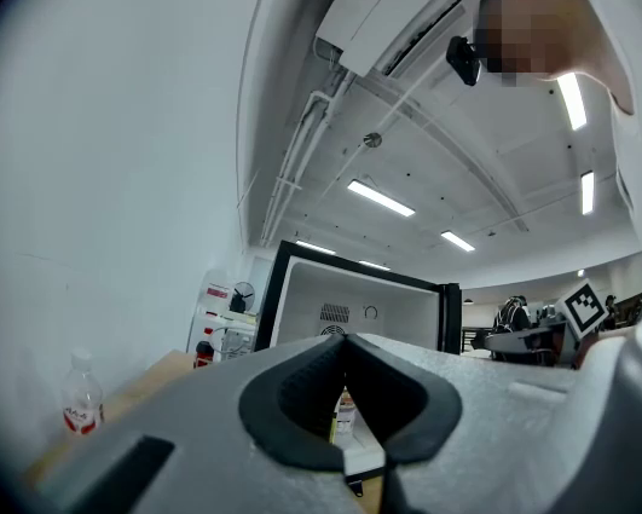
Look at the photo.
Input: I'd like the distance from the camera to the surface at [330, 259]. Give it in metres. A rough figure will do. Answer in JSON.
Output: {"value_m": 0.3}
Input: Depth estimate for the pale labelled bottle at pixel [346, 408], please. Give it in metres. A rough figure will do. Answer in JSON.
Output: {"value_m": 0.3}
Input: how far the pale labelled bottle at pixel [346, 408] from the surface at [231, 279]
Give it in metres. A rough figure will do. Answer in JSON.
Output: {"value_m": 1.8}
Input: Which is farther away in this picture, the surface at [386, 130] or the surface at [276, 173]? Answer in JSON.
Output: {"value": "surface at [276, 173]"}
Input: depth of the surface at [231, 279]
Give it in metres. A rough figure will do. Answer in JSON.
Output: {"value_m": 1.8}
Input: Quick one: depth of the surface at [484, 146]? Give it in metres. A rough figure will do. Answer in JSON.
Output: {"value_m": 1.8}
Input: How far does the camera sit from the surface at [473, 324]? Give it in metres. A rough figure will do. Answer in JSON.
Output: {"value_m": 4.5}
